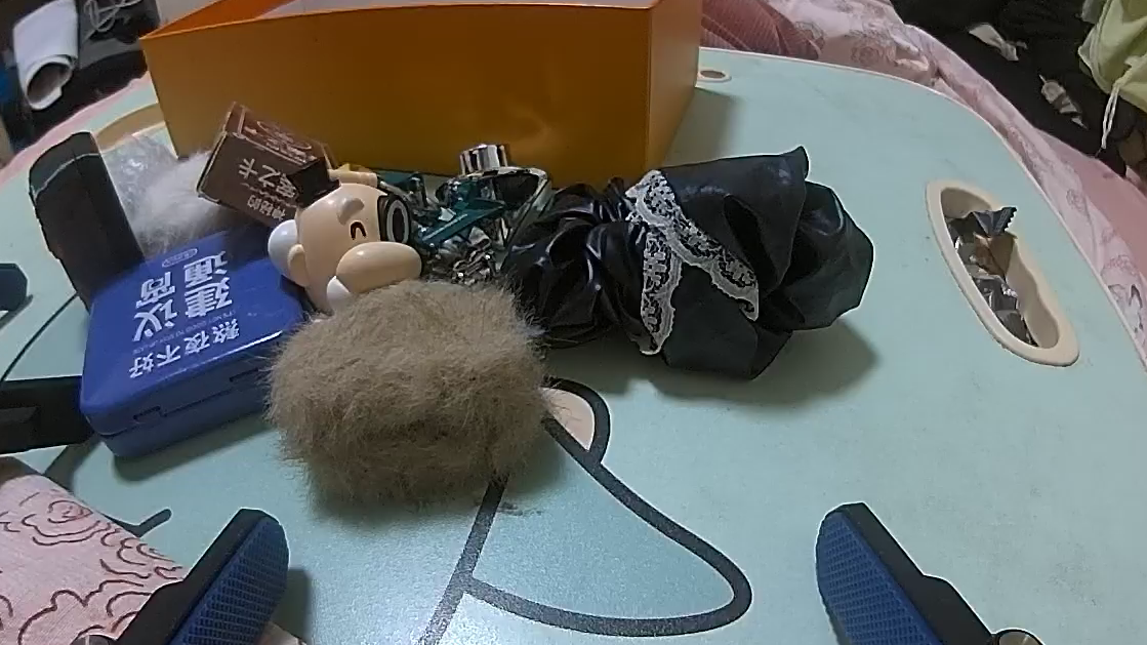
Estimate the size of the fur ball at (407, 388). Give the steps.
Real span: about 4.7 cm
Edge pixels: (407, 280), (407, 504)
Apparent span = 504 - 280 = 224 px
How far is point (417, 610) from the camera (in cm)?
10.8
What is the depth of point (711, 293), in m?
0.13
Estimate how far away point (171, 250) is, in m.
0.17
